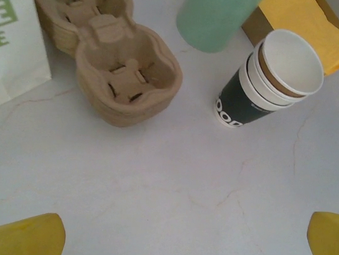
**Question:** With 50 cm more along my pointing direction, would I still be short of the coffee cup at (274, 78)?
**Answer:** Nope

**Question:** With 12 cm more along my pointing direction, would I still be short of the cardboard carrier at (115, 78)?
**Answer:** Yep

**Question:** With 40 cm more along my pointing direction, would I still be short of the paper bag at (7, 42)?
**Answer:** Nope

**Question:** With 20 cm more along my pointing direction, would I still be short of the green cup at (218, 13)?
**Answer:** Yep

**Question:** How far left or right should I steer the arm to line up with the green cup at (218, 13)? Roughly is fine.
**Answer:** Right by 5 cm

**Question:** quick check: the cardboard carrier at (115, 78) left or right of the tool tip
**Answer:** Left

